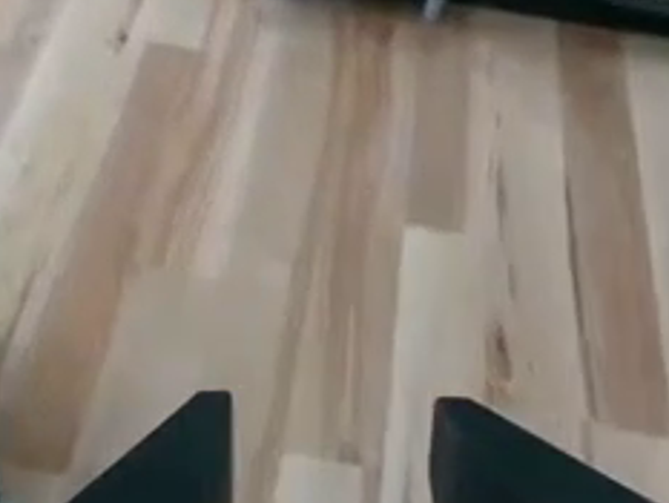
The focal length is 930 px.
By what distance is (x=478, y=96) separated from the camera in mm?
577

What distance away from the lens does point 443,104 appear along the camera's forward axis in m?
0.567

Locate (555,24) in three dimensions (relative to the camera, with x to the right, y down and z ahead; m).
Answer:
(0.144, -0.149, 0.633)

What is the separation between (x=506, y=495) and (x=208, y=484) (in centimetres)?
2.6

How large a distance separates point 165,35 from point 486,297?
0.257 meters

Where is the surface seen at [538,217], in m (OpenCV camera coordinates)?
(0.109, -0.018, 0.517)

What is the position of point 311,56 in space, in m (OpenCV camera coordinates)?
(-0.016, -0.120, 0.579)

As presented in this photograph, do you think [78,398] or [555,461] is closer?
[555,461]

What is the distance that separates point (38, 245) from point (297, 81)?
191mm

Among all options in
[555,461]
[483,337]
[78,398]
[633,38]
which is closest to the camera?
[555,461]

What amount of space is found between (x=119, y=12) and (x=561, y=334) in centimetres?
33.1

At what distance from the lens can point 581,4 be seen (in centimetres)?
63.0

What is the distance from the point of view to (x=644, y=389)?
1.490 ft

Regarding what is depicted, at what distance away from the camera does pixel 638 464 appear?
1.399 feet

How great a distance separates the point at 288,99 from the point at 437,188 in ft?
0.342

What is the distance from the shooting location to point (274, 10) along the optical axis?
602mm

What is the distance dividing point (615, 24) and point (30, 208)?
0.400 metres

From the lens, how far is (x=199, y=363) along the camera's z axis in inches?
16.78

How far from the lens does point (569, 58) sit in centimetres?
61.2

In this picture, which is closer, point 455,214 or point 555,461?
point 555,461

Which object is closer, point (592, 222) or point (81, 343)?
point (81, 343)

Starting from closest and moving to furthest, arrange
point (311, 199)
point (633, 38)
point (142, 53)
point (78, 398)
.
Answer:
point (78, 398), point (311, 199), point (142, 53), point (633, 38)

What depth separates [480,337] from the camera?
45.9cm
